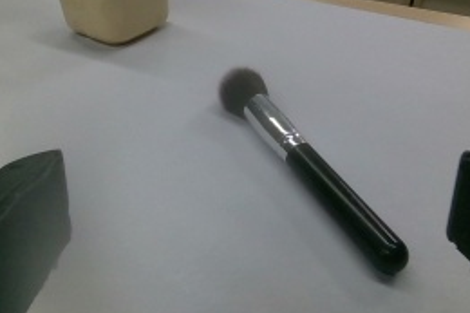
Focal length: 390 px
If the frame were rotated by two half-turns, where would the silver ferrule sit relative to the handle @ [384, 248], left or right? left
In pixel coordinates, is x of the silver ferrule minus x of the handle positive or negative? negative
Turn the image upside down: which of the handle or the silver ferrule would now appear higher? the handle
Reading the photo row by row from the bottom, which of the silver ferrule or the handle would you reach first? the handle
